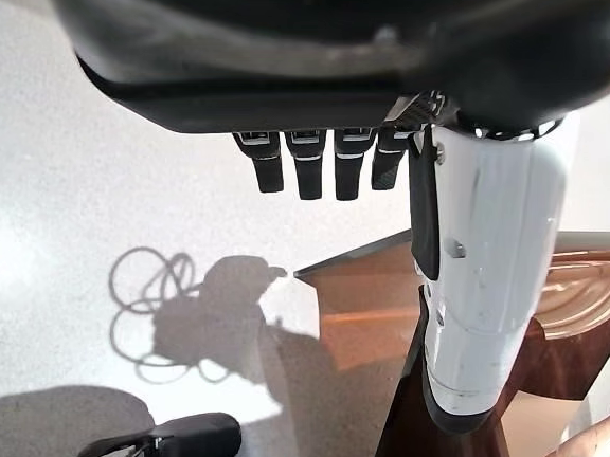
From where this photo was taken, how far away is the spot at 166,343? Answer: It's roughly 46.2 centimetres from the lens.
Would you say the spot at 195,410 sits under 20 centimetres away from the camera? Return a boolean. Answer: False
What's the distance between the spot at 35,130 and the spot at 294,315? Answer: About 47.4 centimetres.
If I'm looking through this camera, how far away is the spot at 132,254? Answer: That's 49.3 centimetres.
